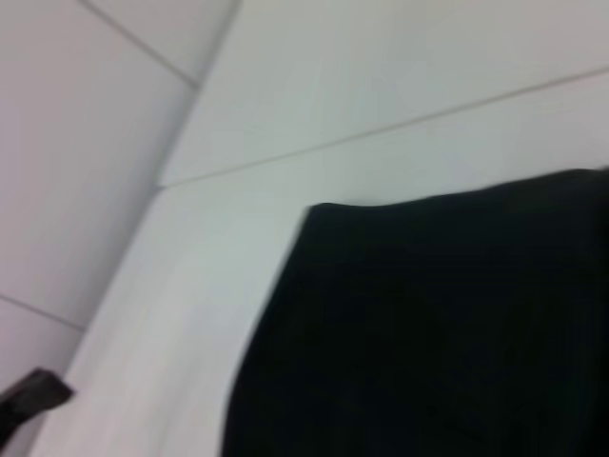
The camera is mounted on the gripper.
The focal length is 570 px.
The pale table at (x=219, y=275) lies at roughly 576 millimeters from the camera.
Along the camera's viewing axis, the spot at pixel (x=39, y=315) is 823 millimeters out.
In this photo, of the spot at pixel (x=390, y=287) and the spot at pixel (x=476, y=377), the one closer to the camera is the spot at pixel (x=476, y=377).
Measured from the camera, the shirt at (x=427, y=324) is 355 millimeters away.
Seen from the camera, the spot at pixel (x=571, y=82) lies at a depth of 366 millimeters.
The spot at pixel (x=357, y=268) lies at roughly 429 millimeters from the camera.
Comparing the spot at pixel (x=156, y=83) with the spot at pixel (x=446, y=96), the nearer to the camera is the spot at pixel (x=446, y=96).
